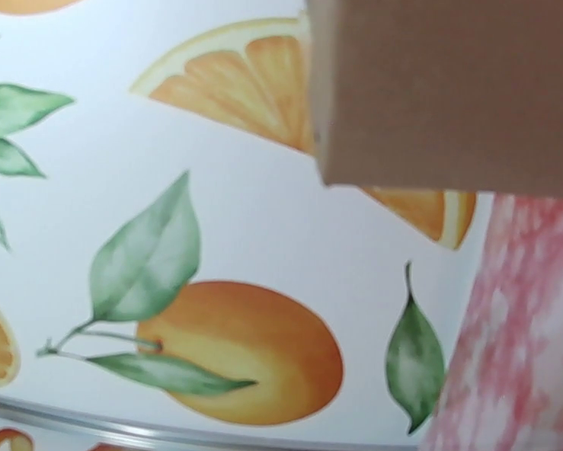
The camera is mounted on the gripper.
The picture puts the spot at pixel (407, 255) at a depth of 21.2 inches.
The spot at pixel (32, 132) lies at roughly 20.0 inches from the camera.
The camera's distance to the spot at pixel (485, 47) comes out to 3.1 inches.
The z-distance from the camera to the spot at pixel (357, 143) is 5.4 inches.
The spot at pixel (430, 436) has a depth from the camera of 24.0 inches.
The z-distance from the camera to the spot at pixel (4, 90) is 18.9 inches.
